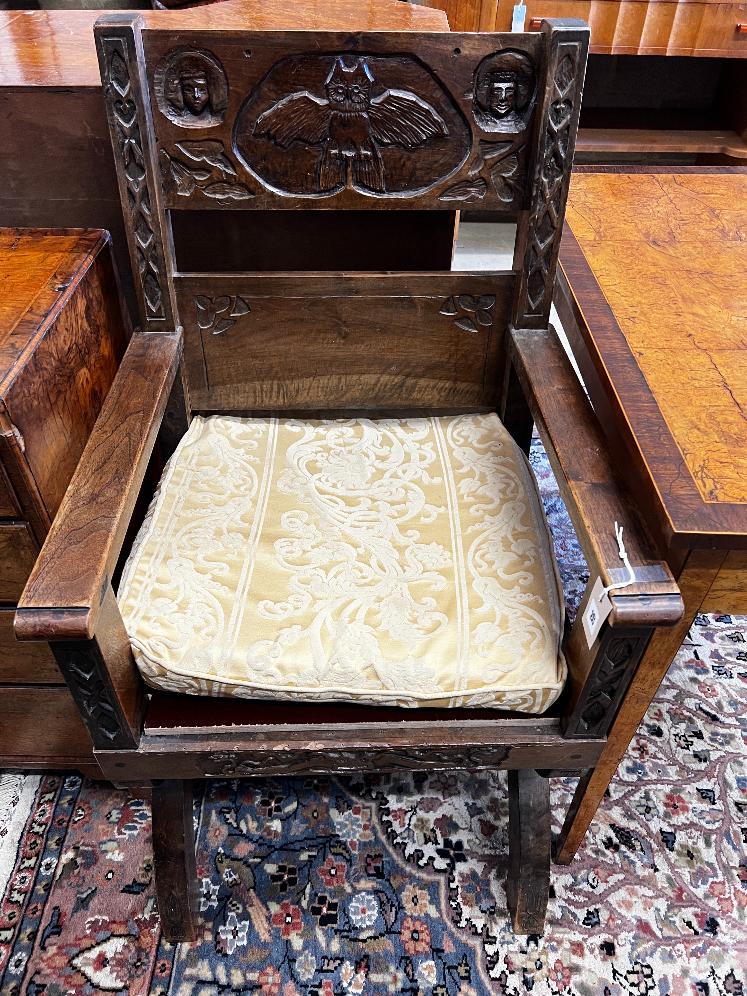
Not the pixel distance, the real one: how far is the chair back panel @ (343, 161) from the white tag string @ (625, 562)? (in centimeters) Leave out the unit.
58
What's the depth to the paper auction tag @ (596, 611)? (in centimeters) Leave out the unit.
104
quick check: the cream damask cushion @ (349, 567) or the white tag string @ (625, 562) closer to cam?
white tag string
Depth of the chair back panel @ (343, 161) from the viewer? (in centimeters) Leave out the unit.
122
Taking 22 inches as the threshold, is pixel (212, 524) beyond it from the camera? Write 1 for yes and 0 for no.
1
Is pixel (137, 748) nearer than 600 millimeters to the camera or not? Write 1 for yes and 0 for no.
0
